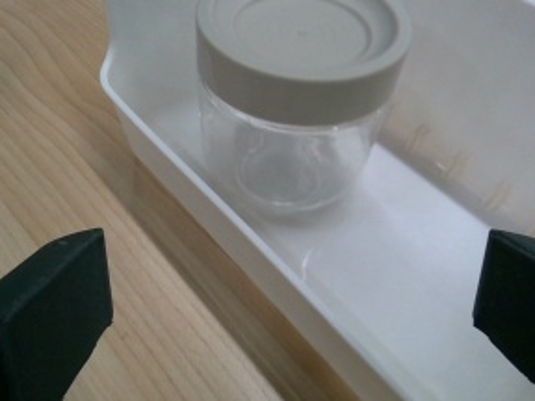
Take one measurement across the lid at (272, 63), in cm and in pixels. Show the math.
Real size ≈ 7.0 cm
Endpoints: (197, 63), (400, 63)
Apparent size = 400 − 197 = 203 px
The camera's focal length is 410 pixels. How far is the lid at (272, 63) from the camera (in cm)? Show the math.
Depth = focal length × real size ÷ apparent size = 410 × 7.0 ÷ 203 = 14.1 cm
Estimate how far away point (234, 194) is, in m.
0.20
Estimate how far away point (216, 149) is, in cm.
17.9
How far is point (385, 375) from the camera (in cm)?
11.4
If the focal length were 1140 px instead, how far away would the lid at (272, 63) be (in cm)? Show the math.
Depth = focal length × real size ÷ apparent size = 1140 × 7.0 ÷ 203 = 39.3 cm
